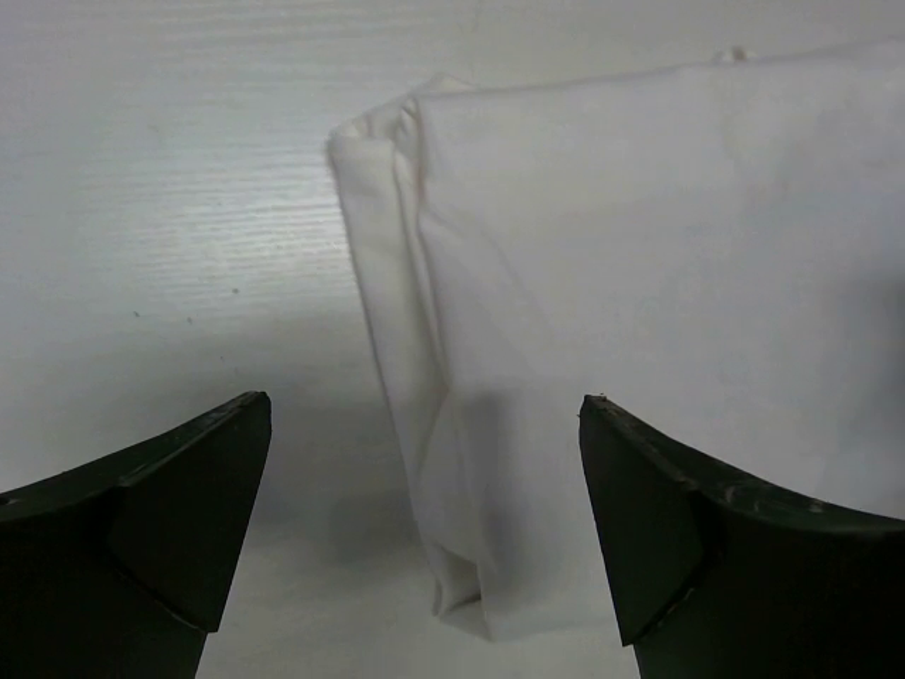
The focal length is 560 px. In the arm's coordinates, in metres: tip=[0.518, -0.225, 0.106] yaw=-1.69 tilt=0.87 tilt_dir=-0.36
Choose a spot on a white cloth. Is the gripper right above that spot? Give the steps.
White cloth: at (673, 241)
Where the gripper would land: (373, 375)
Gap right in the picture ≈ 0.141 m
Gap up in the picture ≈ 0.060 m
Picture right, in the arm's axes = (cos(yaw), sin(yaw)) = (cos(-1.69), sin(-1.69)) = (-0.119, -0.993)
Picture up, in the arm's axes = (-sin(yaw), cos(yaw)) = (0.993, -0.119)
Move = gap right × picture right + gap up × picture up = 0.141 × (-0.119, -0.993) + 0.060 × (0.993, -0.119) = (0.043, -0.147) m
Goal = tip + move = (0.518, -0.225) + (0.043, -0.147) = (0.561, -0.372) m
Length of the move = √(0.043² + (-0.147)²) = 0.153 m
Lined up (within 0.02 m)? 0.153 ≥ 0.02, so no
